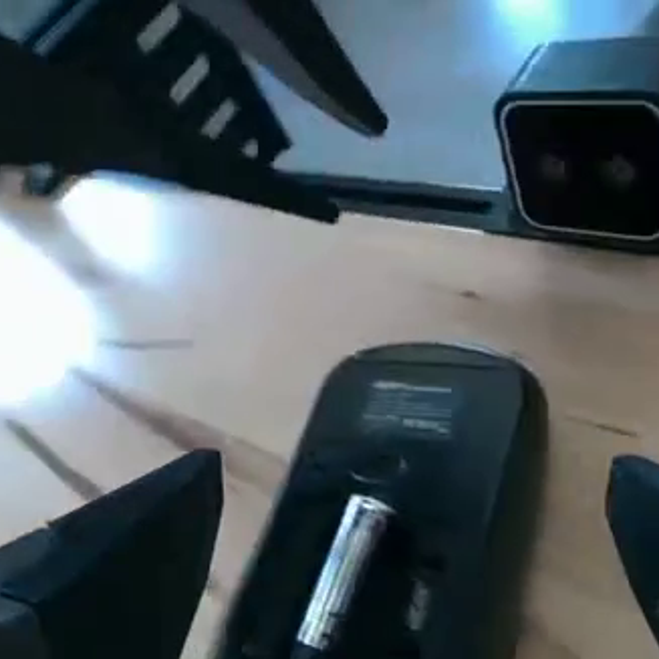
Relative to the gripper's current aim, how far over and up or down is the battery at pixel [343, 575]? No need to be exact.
left by 1 cm, down by 3 cm

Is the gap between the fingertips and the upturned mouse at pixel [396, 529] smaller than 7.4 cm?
yes

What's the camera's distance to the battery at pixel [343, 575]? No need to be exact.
about 13 cm

